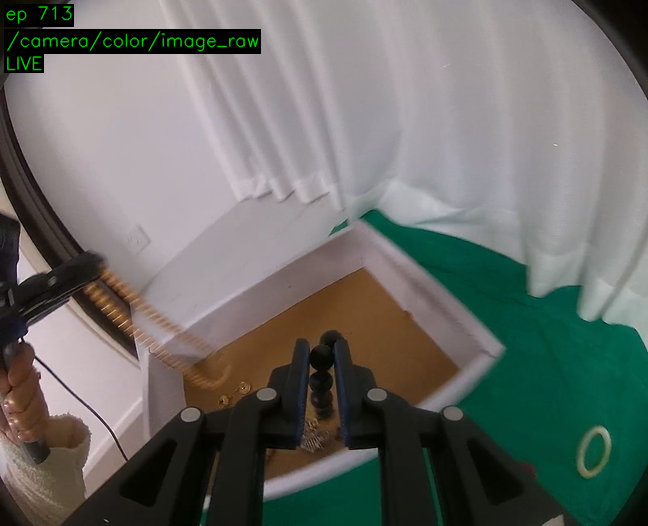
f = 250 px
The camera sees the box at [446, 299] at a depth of 27.8 cm.
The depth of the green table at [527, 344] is 27.6 cm.
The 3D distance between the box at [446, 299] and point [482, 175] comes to 24.1 cm.
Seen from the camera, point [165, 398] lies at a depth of 35.5 cm.
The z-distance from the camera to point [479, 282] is 37.9 cm.
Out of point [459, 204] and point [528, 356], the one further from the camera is point [459, 204].
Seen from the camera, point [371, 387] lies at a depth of 9.1 cm.
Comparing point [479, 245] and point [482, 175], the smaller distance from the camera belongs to point [482, 175].
